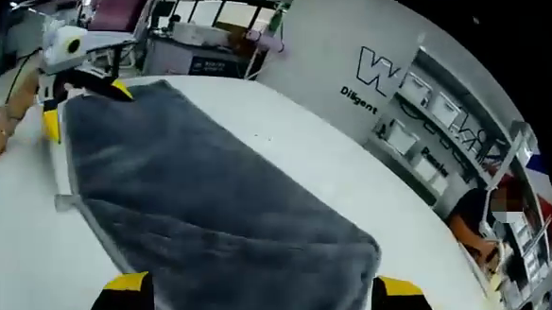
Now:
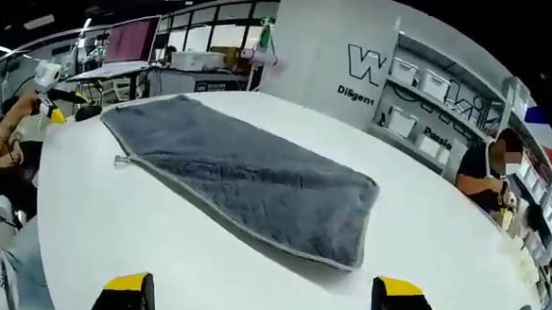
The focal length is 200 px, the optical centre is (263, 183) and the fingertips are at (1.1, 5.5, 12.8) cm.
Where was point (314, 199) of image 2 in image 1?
[305, 292]
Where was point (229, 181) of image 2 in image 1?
[193, 267]
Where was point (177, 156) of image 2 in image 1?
[129, 211]
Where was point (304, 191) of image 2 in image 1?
[295, 277]
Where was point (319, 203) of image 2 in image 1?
[312, 298]
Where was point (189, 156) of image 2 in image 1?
[145, 213]
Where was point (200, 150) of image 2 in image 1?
[163, 194]
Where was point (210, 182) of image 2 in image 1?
[166, 267]
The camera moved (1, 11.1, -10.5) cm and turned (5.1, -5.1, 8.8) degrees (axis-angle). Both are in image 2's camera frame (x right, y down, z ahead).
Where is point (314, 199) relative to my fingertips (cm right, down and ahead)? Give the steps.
In image 1: (305, 292)
Lens distortion: too large to triangulate
Depth by eye ~ 29.3 cm
Right of the camera = (x - centre x) * depth / focal length = (314 - 263) * 29.3 / 200 = 7.5 cm
Down from the camera = (y - centre y) * depth / focal length = (199 - 183) * 29.3 / 200 = 2.3 cm
From the fingertips = (right, down, depth) - fingertips = (7.5, 2.3, 29.3) - (1.1, 5.5, 12.8) = (6.4, -3.2, 16.5) cm
If I closed now, would that point be between the fingertips? no
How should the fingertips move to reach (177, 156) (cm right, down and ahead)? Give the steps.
In image 1: (129, 211)
Lens distortion: too large to triangulate
Depth by eye ~ 29.7 cm
Right of the camera ~ -13.8 cm
Down from the camera ~ -4.4 cm
From the fingertips = (right, down, depth) - fingertips = (-13.8, -4.4, 29.7) - (1.1, 5.5, 12.8) = (-14.9, -9.9, 16.9) cm
If I closed now, would that point be between the fingertips? no
